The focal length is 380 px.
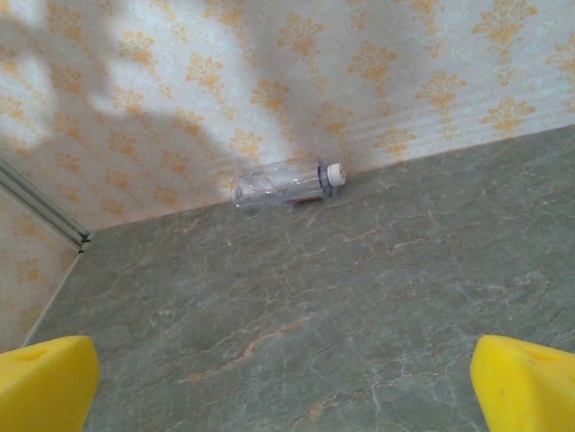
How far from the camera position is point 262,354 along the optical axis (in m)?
0.442

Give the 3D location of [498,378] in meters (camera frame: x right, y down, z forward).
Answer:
(0.047, 0.036, 0.084)

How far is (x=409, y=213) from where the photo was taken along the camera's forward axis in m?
0.489

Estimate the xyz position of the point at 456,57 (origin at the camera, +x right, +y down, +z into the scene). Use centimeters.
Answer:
(19.8, -18.6, 44.0)

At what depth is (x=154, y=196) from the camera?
0.719m

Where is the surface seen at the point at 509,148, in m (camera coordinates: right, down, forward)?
(0.290, -0.088, 0.491)

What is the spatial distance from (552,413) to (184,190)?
2.201 ft

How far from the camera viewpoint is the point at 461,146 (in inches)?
20.71

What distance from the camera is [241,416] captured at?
0.403m

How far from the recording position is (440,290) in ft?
1.324

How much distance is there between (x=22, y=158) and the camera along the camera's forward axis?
0.701 m

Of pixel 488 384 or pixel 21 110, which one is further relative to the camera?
pixel 21 110

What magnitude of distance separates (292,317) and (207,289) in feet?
0.503

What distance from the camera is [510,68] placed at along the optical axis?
0.439 metres

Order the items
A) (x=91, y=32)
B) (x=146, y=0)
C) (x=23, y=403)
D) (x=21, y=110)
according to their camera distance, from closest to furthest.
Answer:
(x=23, y=403)
(x=146, y=0)
(x=91, y=32)
(x=21, y=110)

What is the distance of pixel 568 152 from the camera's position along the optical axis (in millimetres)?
450

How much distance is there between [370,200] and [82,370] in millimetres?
479

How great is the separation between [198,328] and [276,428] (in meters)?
0.180

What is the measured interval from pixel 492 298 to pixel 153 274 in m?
0.495

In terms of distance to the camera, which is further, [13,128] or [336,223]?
[13,128]

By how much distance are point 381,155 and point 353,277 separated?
20.2 cm

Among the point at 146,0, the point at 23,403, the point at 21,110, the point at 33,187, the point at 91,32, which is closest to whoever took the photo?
the point at 23,403

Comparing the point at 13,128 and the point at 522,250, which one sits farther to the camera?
the point at 13,128
